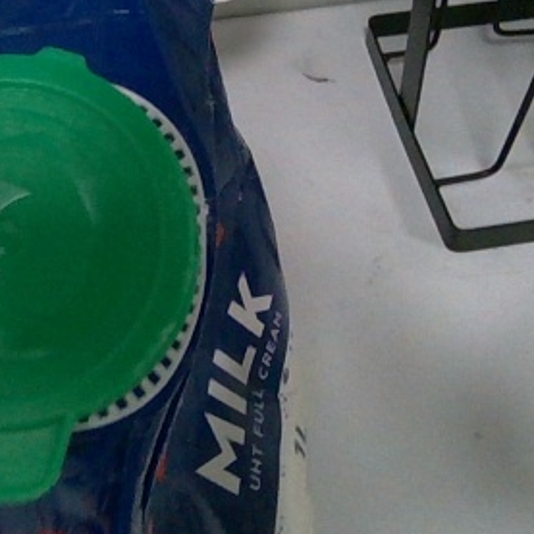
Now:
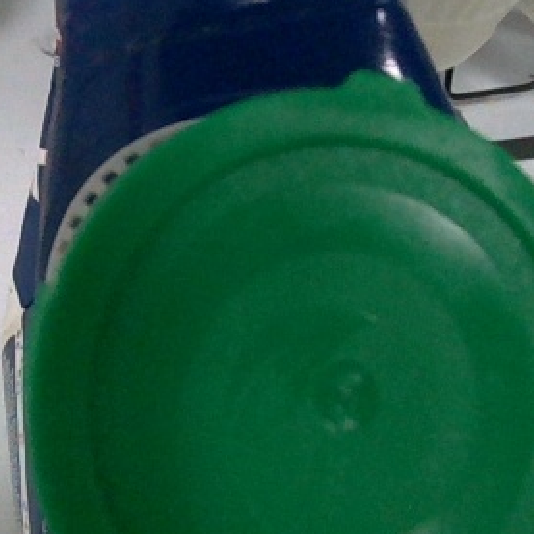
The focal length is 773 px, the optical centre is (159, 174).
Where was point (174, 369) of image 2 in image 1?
moved
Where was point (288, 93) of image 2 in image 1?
moved
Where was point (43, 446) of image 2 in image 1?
on the gripper
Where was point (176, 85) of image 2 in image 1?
moved
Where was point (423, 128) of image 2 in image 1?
moved
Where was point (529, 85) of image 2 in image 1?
out of view
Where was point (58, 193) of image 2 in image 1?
on the gripper
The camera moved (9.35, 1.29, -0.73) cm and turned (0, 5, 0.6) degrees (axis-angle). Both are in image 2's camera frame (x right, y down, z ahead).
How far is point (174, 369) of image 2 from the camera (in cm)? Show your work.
Same point in image 1: it moved, so can't triangulate
Depth by eye ≈ 5.8 cm
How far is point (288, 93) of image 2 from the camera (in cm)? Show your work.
Same point in image 1: it moved, so can't triangulate
Depth by eye ≈ 5.8 cm
